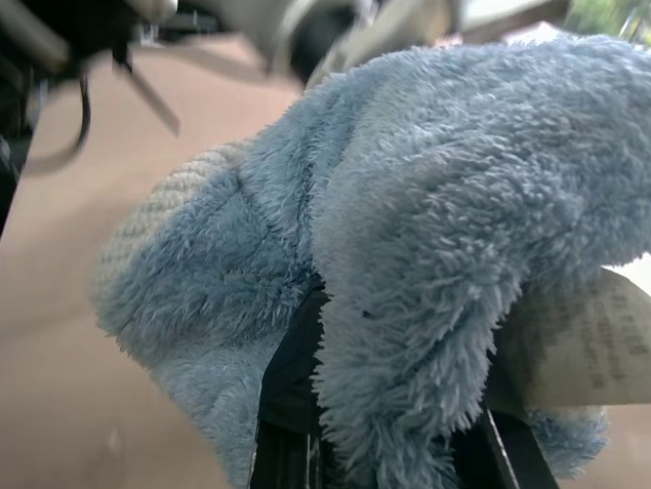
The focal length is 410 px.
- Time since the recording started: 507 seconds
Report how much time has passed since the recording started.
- 507 seconds
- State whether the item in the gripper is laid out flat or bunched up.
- Bunched up
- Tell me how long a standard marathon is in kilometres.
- A standard marathon is 42.195 kilometres long.
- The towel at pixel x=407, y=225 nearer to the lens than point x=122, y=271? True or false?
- true
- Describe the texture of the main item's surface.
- It is shaggy and plush, with many short tufts of soft fibre.
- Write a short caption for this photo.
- Fluffy blue fabric held in a black gripper
